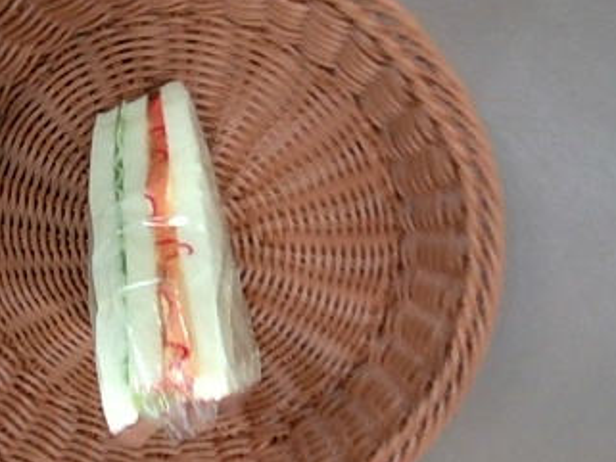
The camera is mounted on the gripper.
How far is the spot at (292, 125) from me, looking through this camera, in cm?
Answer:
approximately 35.8 cm
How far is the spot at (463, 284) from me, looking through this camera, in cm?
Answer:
approximately 33.8 cm
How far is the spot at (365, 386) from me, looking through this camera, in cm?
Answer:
approximately 37.4 cm
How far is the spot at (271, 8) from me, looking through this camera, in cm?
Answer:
approximately 33.1 cm
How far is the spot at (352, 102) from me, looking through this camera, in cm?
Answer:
approximately 36.1 cm
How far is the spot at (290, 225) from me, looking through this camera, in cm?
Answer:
approximately 36.6 cm
